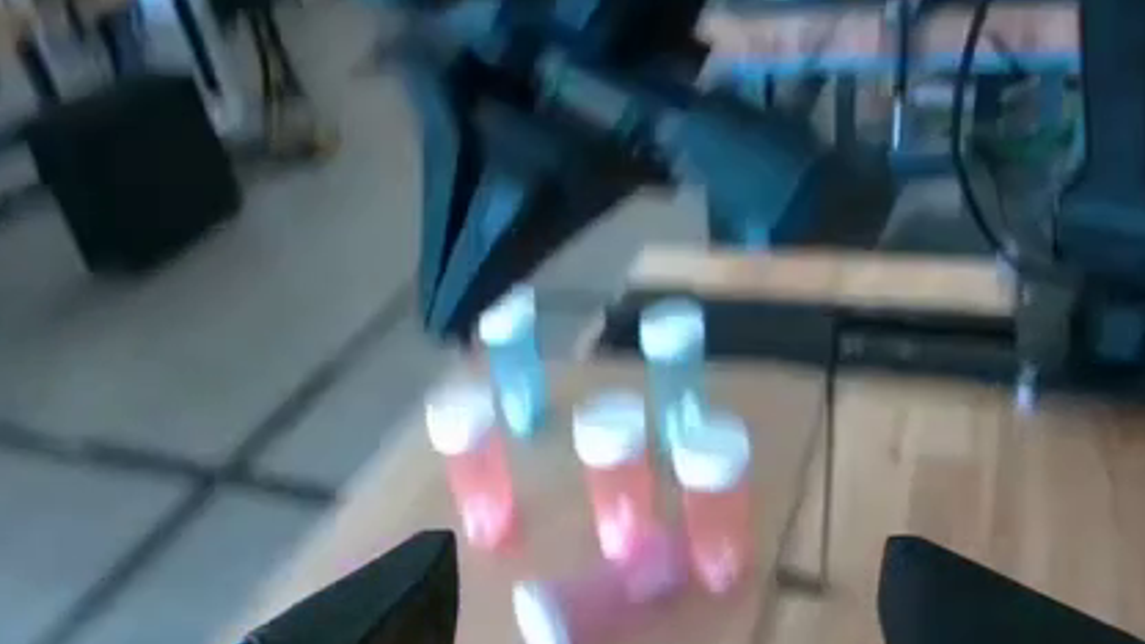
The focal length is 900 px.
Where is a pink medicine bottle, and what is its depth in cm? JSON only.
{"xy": [609, 427], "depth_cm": 32.3}
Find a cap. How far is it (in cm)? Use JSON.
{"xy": [714, 447], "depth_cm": 30.4}
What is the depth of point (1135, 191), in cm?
55.3
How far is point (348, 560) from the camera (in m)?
0.374
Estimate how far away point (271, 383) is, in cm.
245.1
